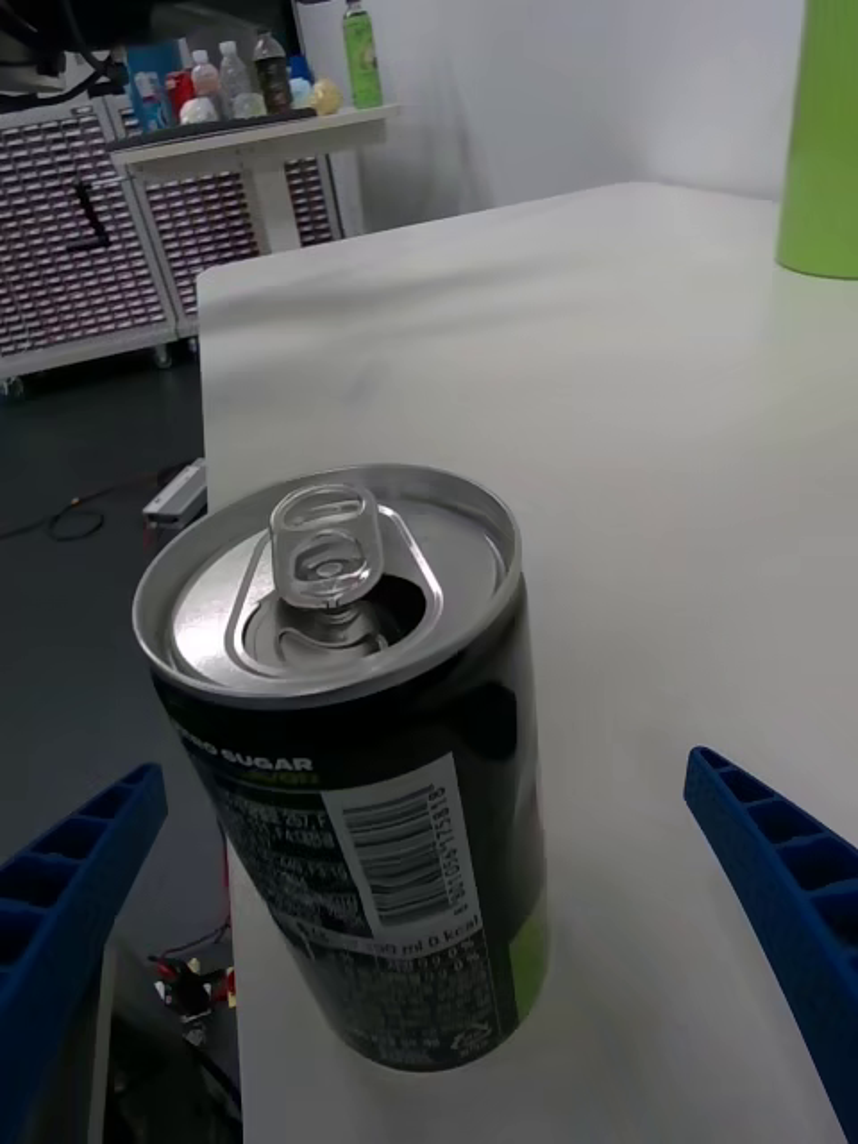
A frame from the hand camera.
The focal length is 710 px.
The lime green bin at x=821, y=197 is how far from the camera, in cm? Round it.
48 centimetres.

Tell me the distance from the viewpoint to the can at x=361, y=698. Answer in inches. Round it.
3 inches.

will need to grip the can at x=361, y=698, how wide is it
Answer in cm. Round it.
5 centimetres.

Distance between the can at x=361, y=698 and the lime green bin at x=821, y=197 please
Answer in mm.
558 millimetres.

